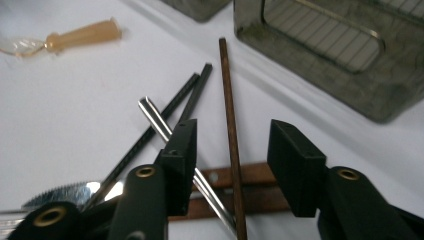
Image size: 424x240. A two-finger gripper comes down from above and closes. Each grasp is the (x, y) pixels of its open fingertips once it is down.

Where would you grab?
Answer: [[92, 57], [99, 18]]

